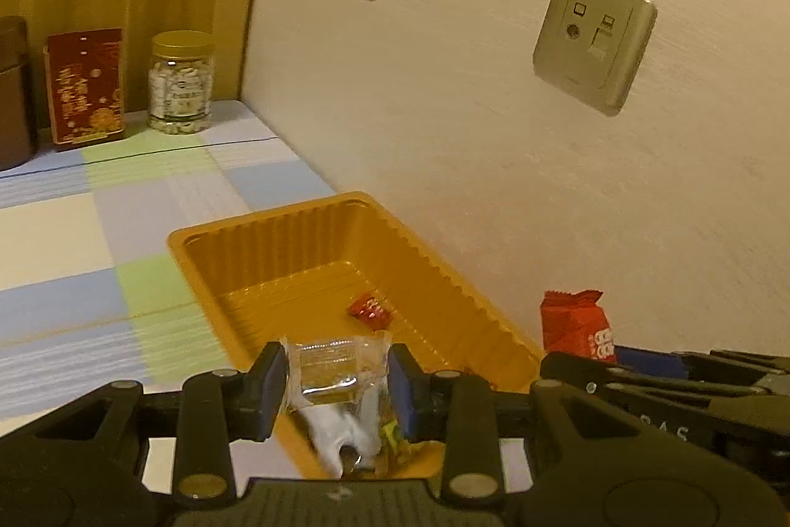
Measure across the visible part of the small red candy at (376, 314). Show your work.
Actual size: about 3.9 cm
Opposite edges: (354, 300), (390, 323)
Size in the image = sqrt((390 - 354)^2 + (323 - 300)^2) = 43 px
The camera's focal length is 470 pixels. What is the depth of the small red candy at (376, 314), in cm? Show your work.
Depth = focal length * actual size / size in the image = 470 * 3.9 / 43 = 42.6 cm
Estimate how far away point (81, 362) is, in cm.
32.5
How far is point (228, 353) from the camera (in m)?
0.290
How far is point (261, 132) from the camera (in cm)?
69.1
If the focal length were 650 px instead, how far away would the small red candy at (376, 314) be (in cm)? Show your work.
Depth = focal length * actual size / size in the image = 650 * 3.9 / 43 = 59.0 cm
